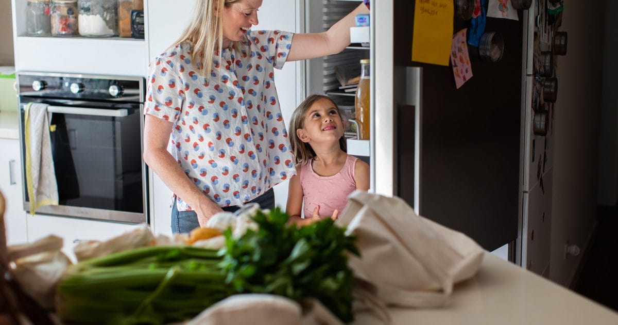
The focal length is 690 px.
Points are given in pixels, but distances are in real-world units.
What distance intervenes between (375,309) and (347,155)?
57.7 inches

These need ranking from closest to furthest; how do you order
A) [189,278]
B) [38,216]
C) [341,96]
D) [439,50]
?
[189,278] → [439,50] → [341,96] → [38,216]

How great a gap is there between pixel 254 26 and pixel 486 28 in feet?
3.72

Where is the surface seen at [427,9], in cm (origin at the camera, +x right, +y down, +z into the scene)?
(31, -40, 180)

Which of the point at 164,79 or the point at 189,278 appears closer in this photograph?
the point at 189,278

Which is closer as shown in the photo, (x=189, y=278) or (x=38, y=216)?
(x=189, y=278)

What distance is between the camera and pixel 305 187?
95.8 inches

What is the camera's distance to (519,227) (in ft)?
8.70

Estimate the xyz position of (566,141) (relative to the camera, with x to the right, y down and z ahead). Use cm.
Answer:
(136, -11, 362)

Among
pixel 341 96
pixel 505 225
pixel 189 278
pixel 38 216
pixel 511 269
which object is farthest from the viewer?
pixel 38 216

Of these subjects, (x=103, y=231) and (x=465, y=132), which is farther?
(x=103, y=231)

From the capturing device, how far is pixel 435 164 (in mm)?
1925

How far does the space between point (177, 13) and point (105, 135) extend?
2.30ft

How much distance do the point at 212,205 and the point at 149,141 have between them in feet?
0.89

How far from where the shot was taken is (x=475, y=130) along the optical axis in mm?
2168

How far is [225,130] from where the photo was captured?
2.14 meters

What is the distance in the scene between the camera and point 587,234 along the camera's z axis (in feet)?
15.7

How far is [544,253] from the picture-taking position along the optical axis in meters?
3.10

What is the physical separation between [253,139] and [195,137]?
0.19 metres

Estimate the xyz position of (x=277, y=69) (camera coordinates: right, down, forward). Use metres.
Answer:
(-0.13, -0.39, 2.90)

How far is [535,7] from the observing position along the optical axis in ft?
8.29

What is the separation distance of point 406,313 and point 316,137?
1444 millimetres

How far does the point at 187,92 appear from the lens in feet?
6.79
